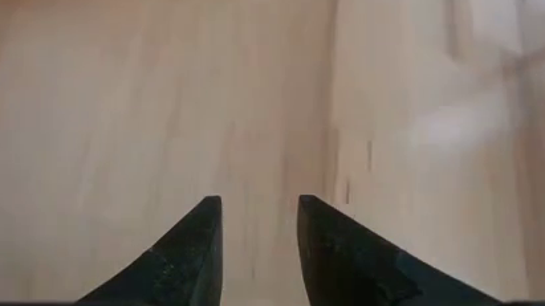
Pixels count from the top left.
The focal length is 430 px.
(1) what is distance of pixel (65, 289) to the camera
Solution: 11.3 centimeters
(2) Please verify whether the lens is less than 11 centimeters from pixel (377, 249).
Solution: yes
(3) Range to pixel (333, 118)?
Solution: 18.3 centimeters
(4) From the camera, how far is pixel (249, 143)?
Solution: 15.9 centimeters
